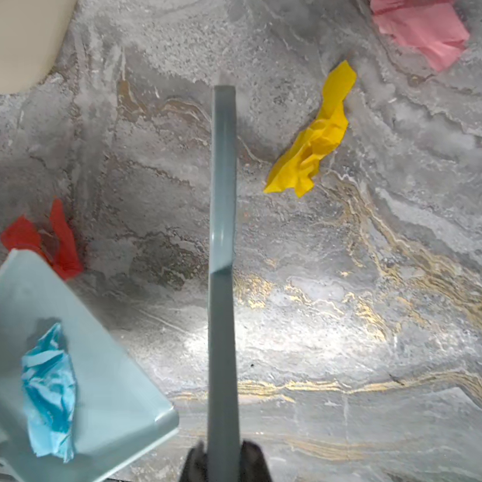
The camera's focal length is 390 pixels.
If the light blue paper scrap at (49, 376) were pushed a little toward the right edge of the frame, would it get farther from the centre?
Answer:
No
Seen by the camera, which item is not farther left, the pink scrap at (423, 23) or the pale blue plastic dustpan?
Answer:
The pink scrap
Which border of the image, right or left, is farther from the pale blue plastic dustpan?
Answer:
Right
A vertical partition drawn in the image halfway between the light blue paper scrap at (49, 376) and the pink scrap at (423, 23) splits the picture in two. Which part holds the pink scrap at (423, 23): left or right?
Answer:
Right
